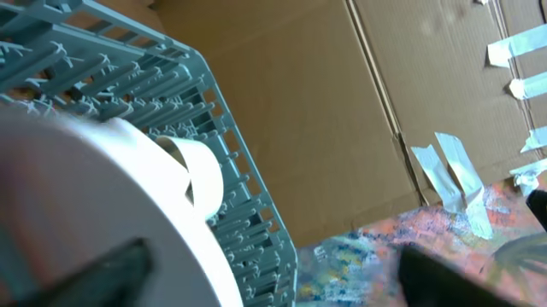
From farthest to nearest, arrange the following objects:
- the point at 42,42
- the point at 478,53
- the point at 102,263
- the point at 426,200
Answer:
the point at 426,200, the point at 478,53, the point at 42,42, the point at 102,263

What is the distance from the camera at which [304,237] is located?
808 millimetres

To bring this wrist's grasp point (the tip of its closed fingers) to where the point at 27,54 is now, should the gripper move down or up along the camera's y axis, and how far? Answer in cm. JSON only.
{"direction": "up", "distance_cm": 13.4}

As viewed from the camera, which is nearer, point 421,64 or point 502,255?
point 421,64

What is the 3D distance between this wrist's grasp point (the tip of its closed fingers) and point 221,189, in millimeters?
251

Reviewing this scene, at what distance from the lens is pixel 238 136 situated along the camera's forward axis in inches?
23.10

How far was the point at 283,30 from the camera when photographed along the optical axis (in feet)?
2.259

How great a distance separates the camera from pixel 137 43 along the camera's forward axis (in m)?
0.413

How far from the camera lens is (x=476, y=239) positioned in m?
0.757

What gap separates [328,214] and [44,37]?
69.8 centimetres

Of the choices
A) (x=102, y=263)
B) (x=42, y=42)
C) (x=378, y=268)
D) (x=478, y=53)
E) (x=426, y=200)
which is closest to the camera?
(x=102, y=263)

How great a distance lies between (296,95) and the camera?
720 millimetres

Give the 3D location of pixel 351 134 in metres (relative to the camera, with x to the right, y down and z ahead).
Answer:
(0.202, -0.052, 0.726)

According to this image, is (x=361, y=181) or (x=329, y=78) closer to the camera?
(x=329, y=78)

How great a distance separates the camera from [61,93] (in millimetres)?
312

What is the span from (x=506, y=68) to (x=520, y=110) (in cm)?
11.0

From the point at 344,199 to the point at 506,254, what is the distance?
1.560ft

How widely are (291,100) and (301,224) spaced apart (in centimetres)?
35.4

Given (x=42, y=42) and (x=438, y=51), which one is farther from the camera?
(x=438, y=51)

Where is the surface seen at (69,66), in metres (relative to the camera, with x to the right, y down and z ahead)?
(-0.235, -0.101, 0.316)

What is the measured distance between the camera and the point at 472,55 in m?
0.655

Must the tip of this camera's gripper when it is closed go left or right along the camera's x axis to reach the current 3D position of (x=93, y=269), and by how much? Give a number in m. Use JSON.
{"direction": "left", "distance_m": 0.044}

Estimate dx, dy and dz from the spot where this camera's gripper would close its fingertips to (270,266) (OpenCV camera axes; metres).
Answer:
(-0.007, 0.187, 0.449)

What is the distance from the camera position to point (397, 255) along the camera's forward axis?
0.794 meters

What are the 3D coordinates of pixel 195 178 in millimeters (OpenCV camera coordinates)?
(-83, 26, 293)

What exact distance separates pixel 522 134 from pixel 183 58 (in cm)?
81.7

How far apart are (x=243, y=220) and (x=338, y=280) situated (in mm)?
424
